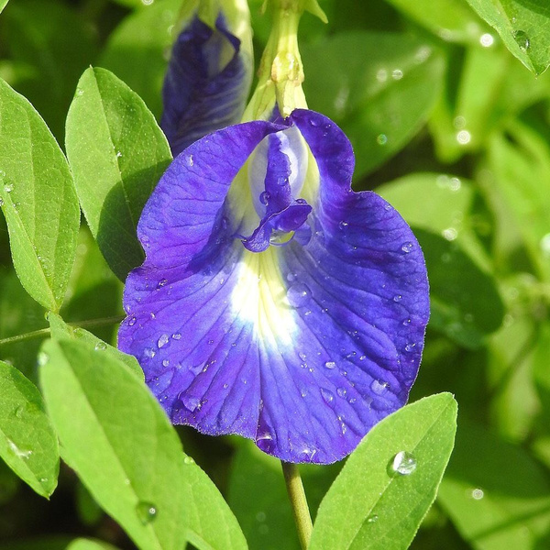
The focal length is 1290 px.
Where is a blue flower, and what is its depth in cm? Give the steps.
Position in the image: (275, 291)
Edges: (236, 126), (316, 461)
Size in the image = √((316 - 236)² + (461 - 126)²) = 344 px
Actual size ≈ 4.6 cm
Distance from the camera = focal length × actual size / size in the image = 1290 × 4.6 / 344 = 17.2 cm
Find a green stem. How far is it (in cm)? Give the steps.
Position in the image: (298, 503)
Edges: (289, 462), (306, 548)
Size in the image = √((306 - 289)² + (548 - 462)²) = 88 px
Actual size ≈ 1.1 cm
Distance from the camera = focal length × actual size / size in the image = 1290 × 1.1 / 88 = 16.1 cm
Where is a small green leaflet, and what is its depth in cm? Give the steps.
Position in the image: (114, 163)
Edges: (104, 70), (123, 279)
Size in the image = √((123 - 104)² + (279 - 70)²) = 210 px
Actual size ≈ 2.9 cm
Distance from the camera = focal length × actual size / size in the image = 1290 × 2.9 / 210 = 17.8 cm
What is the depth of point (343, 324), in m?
0.174
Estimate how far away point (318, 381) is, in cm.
17.2
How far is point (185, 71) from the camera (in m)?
0.204
